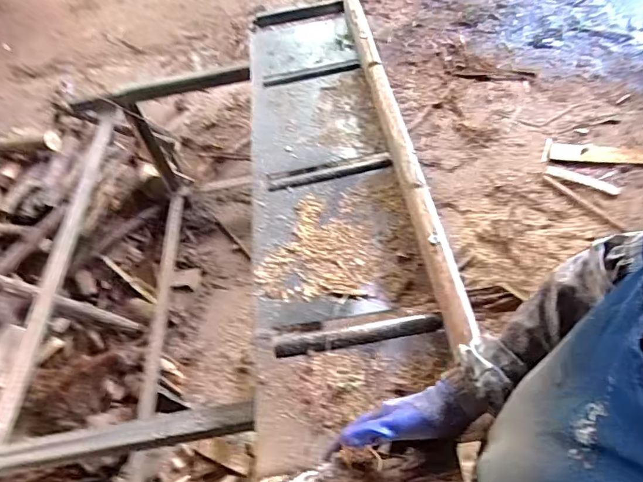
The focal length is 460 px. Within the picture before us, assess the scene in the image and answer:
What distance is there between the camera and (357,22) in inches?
52.51

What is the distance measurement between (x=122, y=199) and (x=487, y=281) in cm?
161.1

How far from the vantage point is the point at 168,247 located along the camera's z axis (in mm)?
2066

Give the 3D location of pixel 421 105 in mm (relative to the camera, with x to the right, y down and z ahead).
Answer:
(547, -740, 2461)

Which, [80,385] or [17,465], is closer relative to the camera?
[17,465]

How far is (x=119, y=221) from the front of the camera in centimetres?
210.3

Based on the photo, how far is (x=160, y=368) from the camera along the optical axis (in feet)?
5.662

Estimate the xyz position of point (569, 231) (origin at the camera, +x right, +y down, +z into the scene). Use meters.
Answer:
(0.973, -0.039, 1.750)

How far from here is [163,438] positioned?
2.741 ft

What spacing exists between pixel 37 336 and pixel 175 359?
56.9 cm

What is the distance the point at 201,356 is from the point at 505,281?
118.1 centimetres

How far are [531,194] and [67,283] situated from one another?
1.992 m

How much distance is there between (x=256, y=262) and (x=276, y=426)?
335 mm

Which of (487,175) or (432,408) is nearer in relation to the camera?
(432,408)

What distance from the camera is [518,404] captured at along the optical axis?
413 mm

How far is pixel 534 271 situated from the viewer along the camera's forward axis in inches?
65.68

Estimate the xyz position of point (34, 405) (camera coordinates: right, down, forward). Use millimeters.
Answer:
(-952, 546, 1573)

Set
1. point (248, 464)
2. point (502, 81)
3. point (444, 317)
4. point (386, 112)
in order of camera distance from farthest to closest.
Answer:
point (502, 81), point (248, 464), point (386, 112), point (444, 317)

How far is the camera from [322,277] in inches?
36.01

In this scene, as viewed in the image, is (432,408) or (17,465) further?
(17,465)

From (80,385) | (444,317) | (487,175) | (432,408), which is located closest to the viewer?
(432,408)

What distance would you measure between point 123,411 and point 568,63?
8.503 feet

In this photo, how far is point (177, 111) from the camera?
2.597 meters
